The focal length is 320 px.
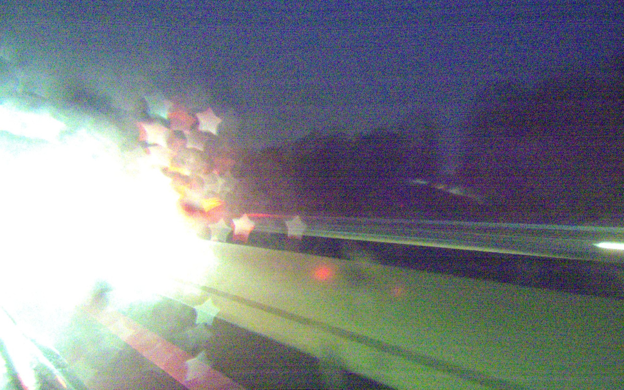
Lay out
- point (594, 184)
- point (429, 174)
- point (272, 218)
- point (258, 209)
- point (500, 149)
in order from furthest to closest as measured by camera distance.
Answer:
point (258, 209) > point (272, 218) > point (429, 174) > point (500, 149) > point (594, 184)

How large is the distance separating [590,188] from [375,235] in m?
31.5

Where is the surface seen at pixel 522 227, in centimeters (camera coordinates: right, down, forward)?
(1614, 250, 2432)

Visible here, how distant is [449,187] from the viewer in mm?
35923

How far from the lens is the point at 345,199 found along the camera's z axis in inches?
1699

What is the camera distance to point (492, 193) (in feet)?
104

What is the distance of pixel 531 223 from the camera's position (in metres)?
24.0

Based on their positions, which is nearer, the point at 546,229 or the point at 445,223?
the point at 546,229

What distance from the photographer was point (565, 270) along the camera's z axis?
367 cm

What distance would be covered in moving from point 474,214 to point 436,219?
3.42 m

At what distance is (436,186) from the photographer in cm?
3798

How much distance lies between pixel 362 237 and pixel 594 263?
9.67 feet

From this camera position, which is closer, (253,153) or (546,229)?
(253,153)

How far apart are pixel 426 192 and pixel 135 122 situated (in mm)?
37546

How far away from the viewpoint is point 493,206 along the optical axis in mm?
30211

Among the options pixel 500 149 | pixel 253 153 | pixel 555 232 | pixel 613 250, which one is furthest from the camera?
pixel 500 149

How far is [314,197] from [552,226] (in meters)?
29.3

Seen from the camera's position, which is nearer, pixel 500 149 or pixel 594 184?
pixel 594 184

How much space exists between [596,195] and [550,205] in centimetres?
323

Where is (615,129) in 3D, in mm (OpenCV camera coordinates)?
(26844, -5460, 28233)

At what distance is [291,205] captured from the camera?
48.1 metres

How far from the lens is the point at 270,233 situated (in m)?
6.99

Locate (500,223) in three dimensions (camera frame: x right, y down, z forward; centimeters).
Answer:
(1505, 223, 2526)
